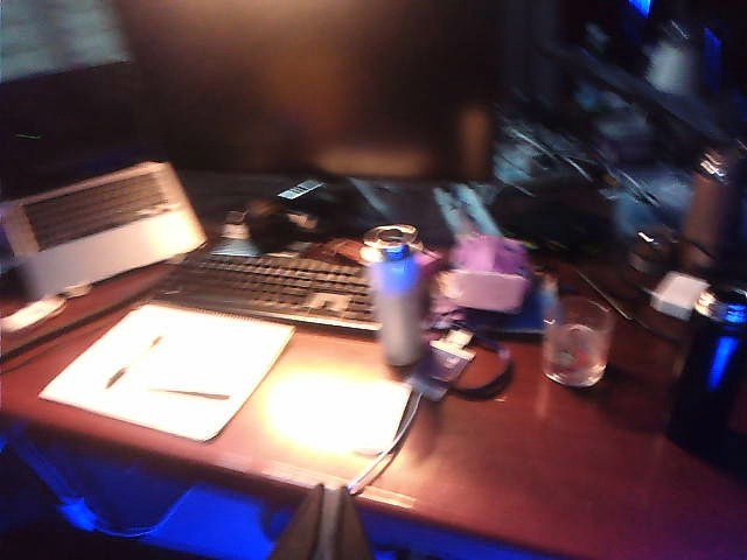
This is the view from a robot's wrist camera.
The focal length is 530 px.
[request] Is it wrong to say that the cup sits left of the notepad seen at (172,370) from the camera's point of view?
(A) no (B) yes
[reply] (B)
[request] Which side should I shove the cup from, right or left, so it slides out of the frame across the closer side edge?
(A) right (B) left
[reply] (B)
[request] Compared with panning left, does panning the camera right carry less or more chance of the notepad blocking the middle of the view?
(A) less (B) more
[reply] (A)
